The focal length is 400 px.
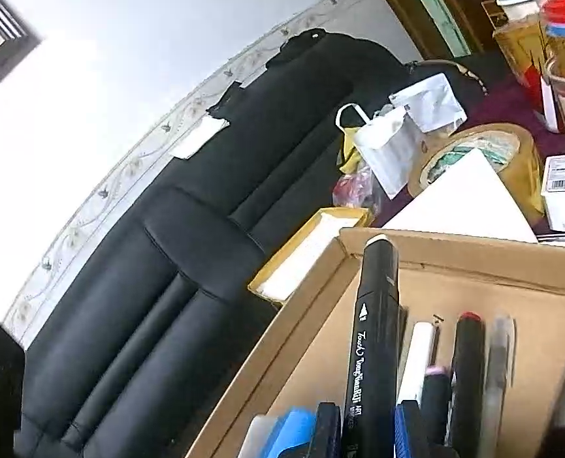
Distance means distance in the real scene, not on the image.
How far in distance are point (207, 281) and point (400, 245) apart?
834mm

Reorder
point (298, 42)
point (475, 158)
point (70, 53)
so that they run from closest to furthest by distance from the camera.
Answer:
point (475, 158)
point (70, 53)
point (298, 42)

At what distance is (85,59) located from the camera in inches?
45.59

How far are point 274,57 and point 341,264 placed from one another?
123.0 centimetres

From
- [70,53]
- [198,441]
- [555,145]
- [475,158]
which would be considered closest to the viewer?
[475,158]

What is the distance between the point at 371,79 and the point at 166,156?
0.723 m

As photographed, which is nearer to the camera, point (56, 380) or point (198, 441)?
point (198, 441)

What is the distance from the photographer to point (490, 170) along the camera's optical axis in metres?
0.222

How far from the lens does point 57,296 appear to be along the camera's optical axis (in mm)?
1140

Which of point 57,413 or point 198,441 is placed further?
point 57,413

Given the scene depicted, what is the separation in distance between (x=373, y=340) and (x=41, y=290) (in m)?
1.293

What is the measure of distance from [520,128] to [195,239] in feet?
2.982

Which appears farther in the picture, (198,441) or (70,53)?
(70,53)

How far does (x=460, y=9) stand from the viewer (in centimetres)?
118.6

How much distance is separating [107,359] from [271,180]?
2.223ft

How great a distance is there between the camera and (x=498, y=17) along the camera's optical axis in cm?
108.0

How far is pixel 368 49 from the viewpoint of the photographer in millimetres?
1341

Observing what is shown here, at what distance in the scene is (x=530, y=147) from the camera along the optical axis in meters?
0.244

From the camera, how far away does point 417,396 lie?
0.622 feet

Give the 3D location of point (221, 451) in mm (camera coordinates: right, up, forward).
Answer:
(-51, -159, 260)

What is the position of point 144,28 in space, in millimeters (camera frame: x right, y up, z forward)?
(-503, 712, 1221)

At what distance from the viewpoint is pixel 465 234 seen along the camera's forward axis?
0.222 m

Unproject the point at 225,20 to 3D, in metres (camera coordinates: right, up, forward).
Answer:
(-0.238, 0.772, 1.332)
